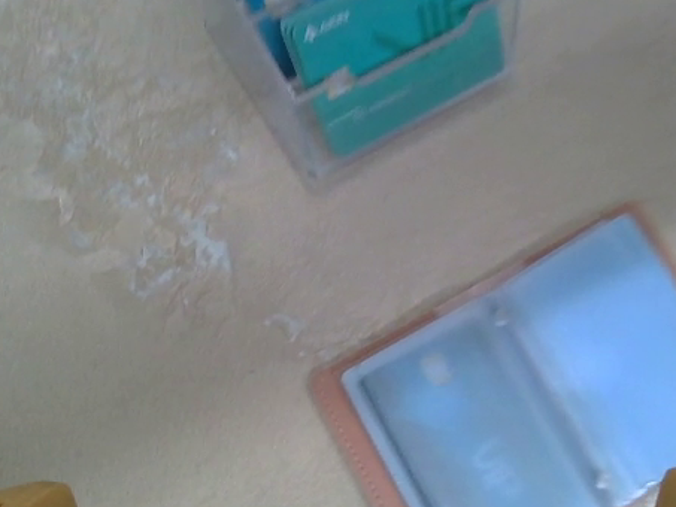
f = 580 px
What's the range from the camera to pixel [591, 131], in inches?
roughly 10.3 in
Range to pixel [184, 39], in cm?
roughly 26.6 cm
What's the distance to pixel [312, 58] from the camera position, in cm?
roughly 21.9 cm
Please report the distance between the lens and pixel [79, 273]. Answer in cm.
roughly 23.5 cm
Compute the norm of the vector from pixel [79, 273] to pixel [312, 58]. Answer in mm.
roughly 124 mm
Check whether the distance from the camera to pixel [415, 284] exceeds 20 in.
no
